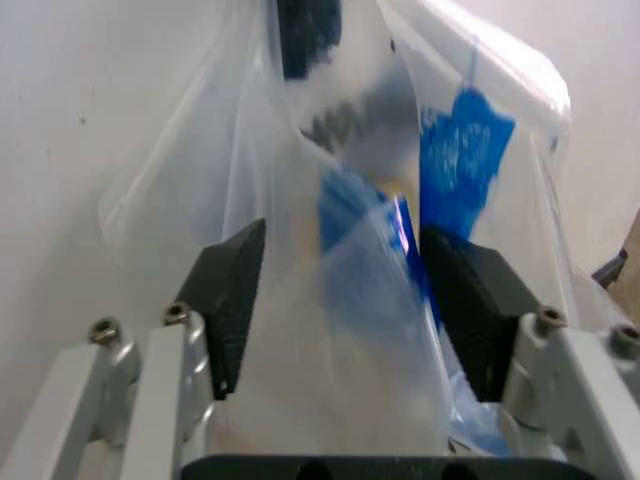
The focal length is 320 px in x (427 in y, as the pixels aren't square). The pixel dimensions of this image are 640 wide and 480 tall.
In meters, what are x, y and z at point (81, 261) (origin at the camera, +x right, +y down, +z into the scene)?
(-0.144, 0.008, 0.196)

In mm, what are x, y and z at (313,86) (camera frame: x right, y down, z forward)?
(-3, -76, 209)

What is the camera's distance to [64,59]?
15.1 centimetres

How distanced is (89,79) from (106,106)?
0.011m

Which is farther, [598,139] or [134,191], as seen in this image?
[598,139]

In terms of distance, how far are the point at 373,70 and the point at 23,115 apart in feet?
0.635

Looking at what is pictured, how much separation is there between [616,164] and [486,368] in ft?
1.604

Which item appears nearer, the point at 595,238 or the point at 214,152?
the point at 214,152

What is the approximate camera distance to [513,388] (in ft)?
0.300

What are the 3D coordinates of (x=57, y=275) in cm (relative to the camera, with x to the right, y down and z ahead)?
(-15.7, 1.5, 19.4)

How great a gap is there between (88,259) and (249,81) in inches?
5.02

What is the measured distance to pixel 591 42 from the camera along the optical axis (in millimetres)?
299

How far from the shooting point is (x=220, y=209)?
0.220 metres

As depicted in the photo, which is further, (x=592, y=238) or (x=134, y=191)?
(x=592, y=238)

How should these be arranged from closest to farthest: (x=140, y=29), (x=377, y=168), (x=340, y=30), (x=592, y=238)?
(x=140, y=29), (x=340, y=30), (x=377, y=168), (x=592, y=238)

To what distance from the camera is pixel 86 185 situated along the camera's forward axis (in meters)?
0.179

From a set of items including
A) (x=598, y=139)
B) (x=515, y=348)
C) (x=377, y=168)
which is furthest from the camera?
(x=598, y=139)

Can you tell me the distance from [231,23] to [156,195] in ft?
0.289

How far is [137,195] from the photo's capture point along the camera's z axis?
193mm

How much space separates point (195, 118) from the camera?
0.187 m

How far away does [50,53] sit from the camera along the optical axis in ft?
0.485

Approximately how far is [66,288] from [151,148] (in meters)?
0.088

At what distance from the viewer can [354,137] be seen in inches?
9.40
